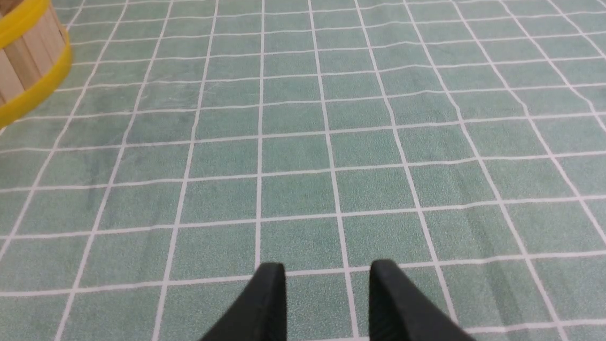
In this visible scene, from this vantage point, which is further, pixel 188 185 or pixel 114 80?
pixel 114 80

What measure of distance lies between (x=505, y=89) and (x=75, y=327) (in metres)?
0.329

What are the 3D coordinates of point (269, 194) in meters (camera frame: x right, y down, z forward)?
(-0.021, 0.015, 0.303)

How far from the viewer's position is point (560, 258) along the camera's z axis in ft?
0.841

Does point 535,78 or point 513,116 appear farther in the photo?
point 535,78

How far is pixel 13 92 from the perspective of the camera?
1.207 ft

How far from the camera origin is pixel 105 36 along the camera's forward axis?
47.3 centimetres

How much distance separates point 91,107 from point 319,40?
0.203 meters

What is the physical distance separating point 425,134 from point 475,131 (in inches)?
1.37

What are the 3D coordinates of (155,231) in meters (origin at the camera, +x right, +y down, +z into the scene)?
(-0.086, 0.036, 0.285)

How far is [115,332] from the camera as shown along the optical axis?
0.239 m

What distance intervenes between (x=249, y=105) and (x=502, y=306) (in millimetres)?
228

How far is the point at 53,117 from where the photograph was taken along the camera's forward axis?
0.376 m

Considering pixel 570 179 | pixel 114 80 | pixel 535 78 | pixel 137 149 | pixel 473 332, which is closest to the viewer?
pixel 473 332

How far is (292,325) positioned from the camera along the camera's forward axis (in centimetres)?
23.6

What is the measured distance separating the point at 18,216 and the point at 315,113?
20.6cm

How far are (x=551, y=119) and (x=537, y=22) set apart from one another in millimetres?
152

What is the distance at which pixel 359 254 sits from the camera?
10.44 inches

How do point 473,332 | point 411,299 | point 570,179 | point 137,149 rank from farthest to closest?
point 137,149
point 570,179
point 473,332
point 411,299

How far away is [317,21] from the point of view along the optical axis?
474 mm

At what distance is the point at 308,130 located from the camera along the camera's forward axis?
34.9 cm

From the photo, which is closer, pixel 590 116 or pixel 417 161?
pixel 417 161

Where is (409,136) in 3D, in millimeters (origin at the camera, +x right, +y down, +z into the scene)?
(74, -24, 337)
